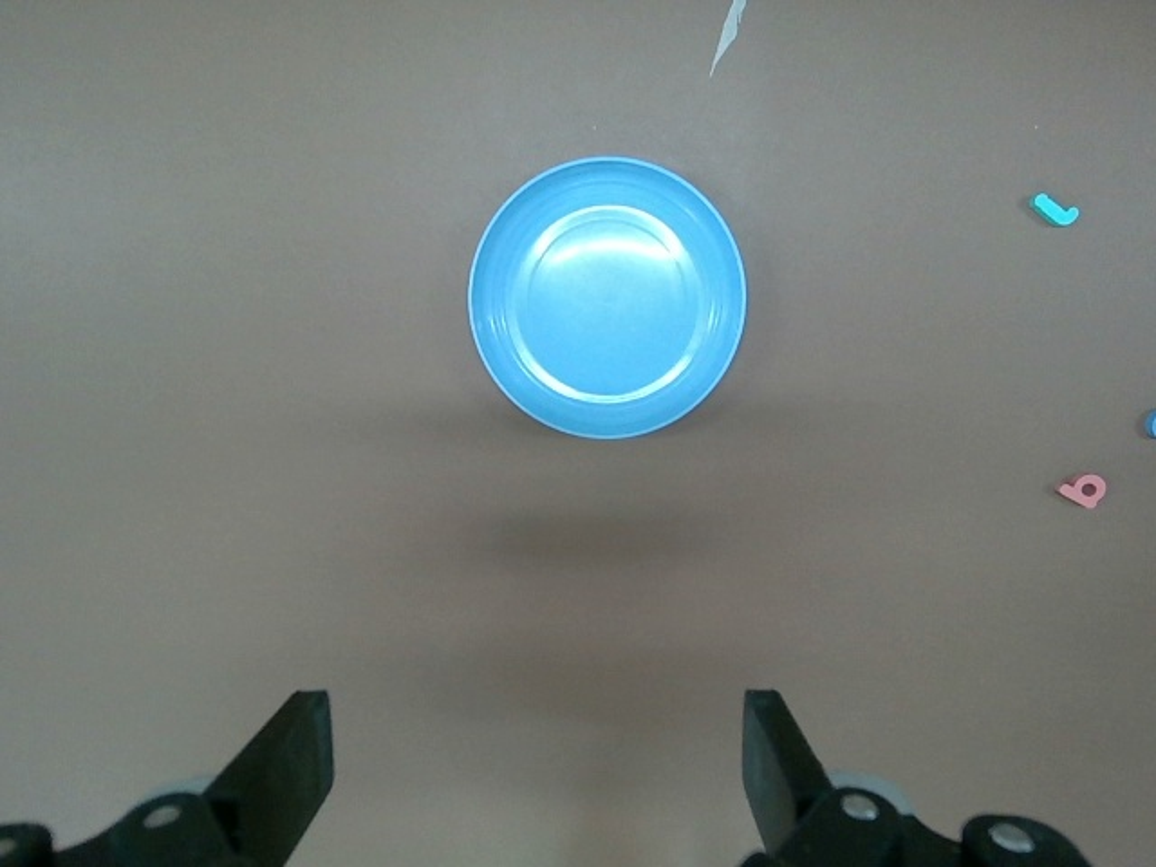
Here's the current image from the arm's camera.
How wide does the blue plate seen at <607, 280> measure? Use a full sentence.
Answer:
The width across the blue plate seen at <607, 280> works out to 19.6 centimeters.
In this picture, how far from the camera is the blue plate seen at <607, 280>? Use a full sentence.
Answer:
The estimated depth of the blue plate seen at <607, 280> from the camera is 51.3 centimeters.
